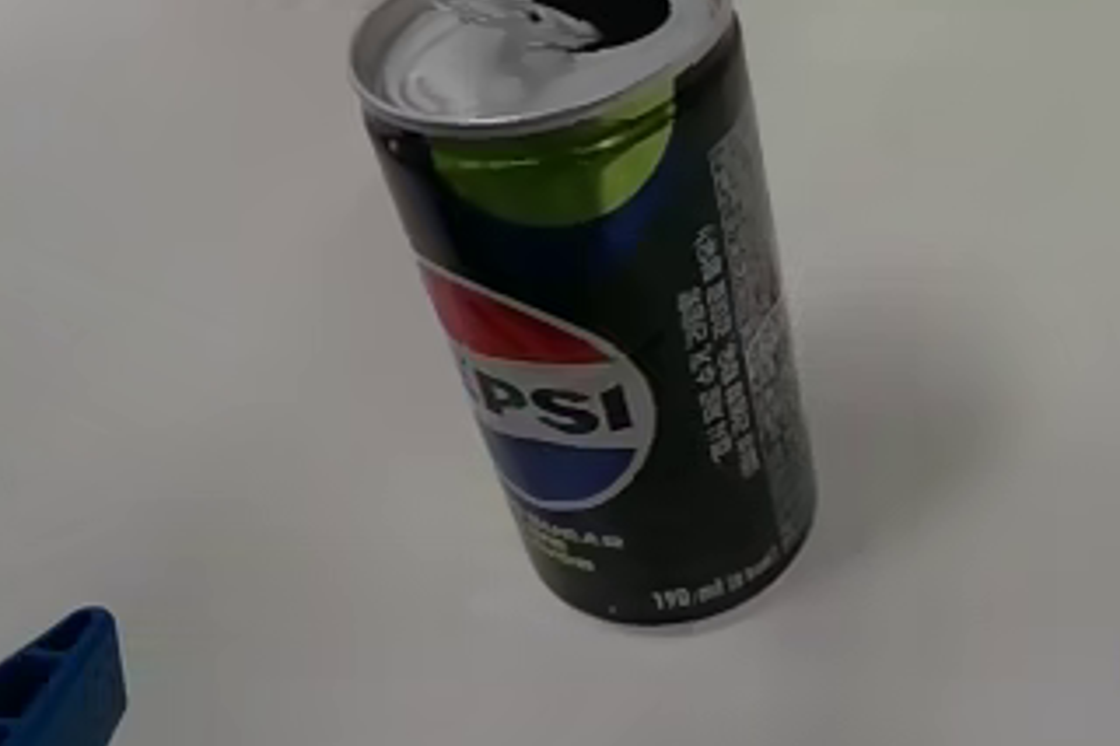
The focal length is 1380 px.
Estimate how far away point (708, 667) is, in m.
0.216
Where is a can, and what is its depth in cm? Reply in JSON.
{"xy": [582, 176], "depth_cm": 16.7}
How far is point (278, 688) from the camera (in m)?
0.229
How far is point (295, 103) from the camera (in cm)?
38.3
